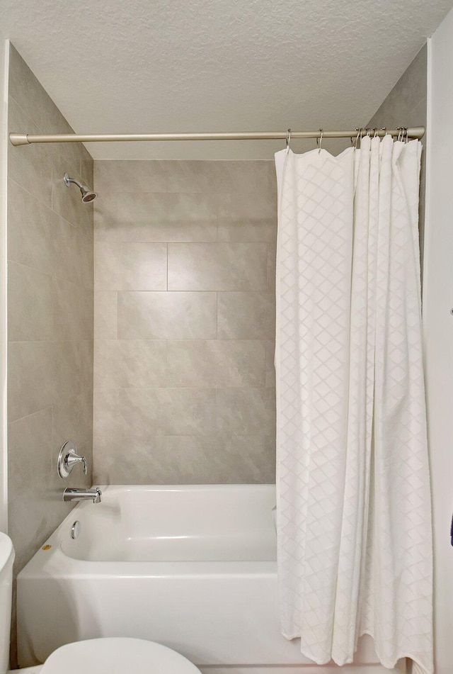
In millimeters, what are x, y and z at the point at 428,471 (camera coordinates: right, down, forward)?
(677, 451, 1353)

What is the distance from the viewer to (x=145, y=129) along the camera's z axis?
205cm

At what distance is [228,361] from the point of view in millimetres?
2430

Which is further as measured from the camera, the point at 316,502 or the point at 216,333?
the point at 216,333

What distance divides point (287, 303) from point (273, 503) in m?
1.45

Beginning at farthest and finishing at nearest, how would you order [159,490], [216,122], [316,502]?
[159,490]
[216,122]
[316,502]

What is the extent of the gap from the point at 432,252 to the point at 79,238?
5.58 ft

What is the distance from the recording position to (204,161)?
7.93 feet

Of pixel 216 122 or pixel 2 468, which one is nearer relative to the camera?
pixel 2 468

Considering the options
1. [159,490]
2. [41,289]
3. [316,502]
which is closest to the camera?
[316,502]

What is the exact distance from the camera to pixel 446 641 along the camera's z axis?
4.24ft

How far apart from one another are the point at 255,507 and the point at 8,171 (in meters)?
2.06

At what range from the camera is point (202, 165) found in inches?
95.0

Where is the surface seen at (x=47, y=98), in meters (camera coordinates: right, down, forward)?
(-0.77, -1.02, 1.73)

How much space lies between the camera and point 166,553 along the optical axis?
2238 mm

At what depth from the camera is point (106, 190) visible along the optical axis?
7.93 feet

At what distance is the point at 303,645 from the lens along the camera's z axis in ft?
4.47

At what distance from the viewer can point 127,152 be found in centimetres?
229

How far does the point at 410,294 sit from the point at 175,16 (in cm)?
118

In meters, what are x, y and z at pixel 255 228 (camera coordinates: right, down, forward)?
(0.17, -0.65, 2.43)

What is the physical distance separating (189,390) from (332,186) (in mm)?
1466

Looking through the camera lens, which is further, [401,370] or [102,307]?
[102,307]

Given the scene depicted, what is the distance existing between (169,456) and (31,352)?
1.15 meters
